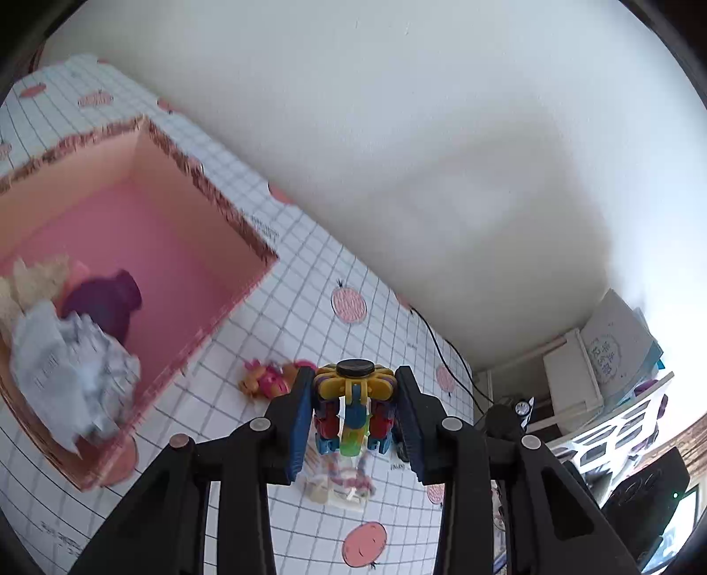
Question: From where this photo was taken, how far away is the pink box at pixel (146, 248)?
Answer: 0.214 m

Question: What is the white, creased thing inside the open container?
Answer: It looks like a crumpled ball of paper or a similar thin sheet.

Question: Quick one: depth of the spot at pixel (260, 125)?
Answer: 0.374 m

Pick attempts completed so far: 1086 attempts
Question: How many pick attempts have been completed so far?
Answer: 1086 attempts.

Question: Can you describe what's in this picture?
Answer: A black gripper is over a colourful toy on a white table covering with a grid and pink fruit print, with other small toys nearby, an open pink box on the left and a white shelf on the right.

Question: What is the depth value of the spot at pixel (438, 515)?
Answer: 0.316 m

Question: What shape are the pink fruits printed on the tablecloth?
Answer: Roughly round.

Question: distance camera the colourful block toy at pixel (354, 414)
Answer: 0.102 m

